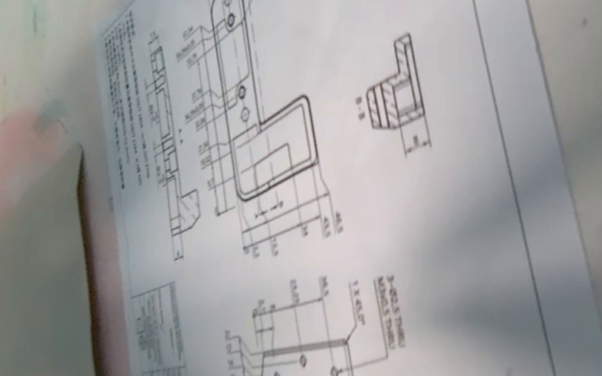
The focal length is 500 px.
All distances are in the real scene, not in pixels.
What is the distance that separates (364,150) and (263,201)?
0.158ft

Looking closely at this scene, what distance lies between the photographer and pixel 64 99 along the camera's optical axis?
315mm

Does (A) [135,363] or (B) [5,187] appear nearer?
(A) [135,363]

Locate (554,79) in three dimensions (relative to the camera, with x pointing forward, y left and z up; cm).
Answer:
(9.6, -5.3, 2.2)

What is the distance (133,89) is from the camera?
25.0cm

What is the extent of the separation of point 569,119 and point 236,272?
126 mm

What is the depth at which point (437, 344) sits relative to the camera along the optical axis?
118 mm

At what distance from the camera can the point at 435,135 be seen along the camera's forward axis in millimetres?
120

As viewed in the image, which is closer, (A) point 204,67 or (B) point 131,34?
(A) point 204,67

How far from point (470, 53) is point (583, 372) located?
0.07m

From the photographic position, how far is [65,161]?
12.12 inches

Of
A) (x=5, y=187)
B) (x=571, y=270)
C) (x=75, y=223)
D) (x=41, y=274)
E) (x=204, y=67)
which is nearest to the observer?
(x=571, y=270)

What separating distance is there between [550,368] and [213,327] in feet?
0.43

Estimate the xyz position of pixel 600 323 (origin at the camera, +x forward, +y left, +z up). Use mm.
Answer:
(86, -59, -25)

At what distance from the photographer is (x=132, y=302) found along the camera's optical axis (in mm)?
245

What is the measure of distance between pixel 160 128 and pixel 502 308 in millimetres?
167

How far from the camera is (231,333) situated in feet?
0.61

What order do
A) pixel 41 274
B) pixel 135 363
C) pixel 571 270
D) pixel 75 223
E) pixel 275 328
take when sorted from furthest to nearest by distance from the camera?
pixel 41 274 → pixel 75 223 → pixel 135 363 → pixel 275 328 → pixel 571 270

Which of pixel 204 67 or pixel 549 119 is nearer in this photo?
pixel 549 119

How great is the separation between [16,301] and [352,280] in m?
0.29

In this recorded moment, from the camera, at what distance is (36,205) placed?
0.34 m

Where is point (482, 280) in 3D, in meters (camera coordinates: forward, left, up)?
(0.108, -0.042, -0.020)

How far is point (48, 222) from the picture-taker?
0.32 m
